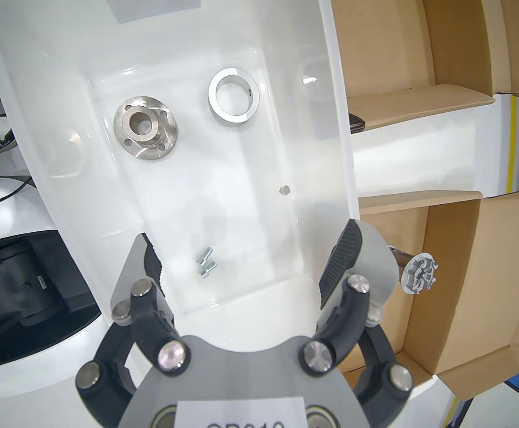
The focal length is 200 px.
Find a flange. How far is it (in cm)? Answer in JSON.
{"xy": [159, 142], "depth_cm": 19.2}
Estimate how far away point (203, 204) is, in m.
0.22
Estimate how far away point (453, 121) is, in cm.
27.2
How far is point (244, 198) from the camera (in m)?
0.23
